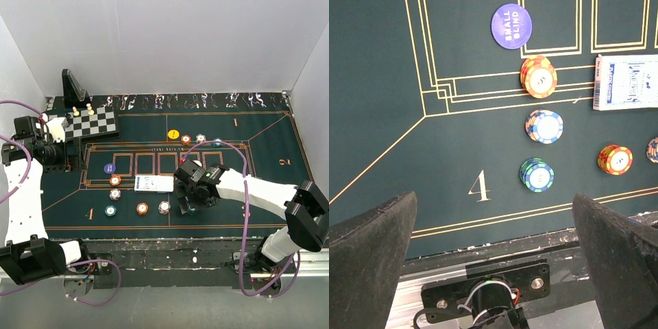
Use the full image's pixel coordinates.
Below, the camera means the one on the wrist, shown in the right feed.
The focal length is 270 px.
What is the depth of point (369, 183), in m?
0.331
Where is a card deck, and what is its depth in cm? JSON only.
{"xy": [646, 80], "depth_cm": 34.3}
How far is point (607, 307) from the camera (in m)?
0.105
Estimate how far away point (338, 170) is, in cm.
31.9
